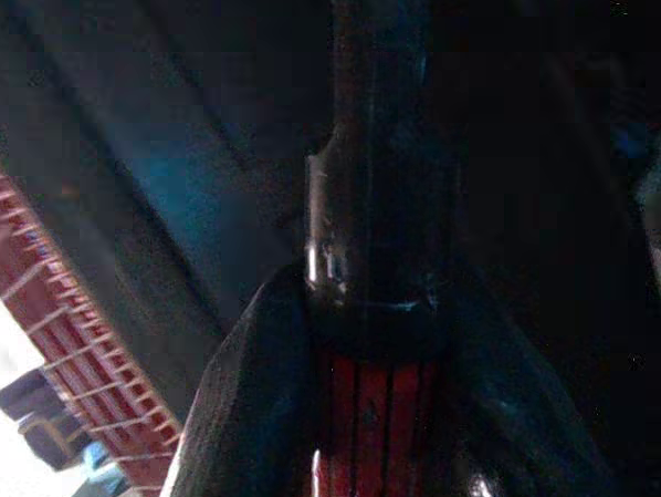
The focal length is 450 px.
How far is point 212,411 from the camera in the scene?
59mm

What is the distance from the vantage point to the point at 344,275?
0.209 ft

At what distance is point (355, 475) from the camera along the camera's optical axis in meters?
0.075

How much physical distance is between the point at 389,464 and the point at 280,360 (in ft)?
0.091

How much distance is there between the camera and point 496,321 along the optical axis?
65 mm

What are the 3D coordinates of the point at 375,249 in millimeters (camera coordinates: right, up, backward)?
(6, 0, -61)

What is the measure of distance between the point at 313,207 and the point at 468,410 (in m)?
0.034

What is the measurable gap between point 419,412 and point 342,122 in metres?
0.044

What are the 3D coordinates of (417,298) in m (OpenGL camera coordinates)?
(0.012, -0.007, -0.062)

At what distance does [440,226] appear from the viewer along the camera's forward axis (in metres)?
0.061

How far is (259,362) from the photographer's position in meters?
0.061

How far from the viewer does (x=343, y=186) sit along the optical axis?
2.41 inches

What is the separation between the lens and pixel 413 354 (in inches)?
2.53

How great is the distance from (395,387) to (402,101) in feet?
0.133

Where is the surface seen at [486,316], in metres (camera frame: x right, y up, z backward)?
(0.023, -0.010, -0.066)

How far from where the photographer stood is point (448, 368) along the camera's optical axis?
0.207 feet

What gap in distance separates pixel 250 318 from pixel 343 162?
27 mm
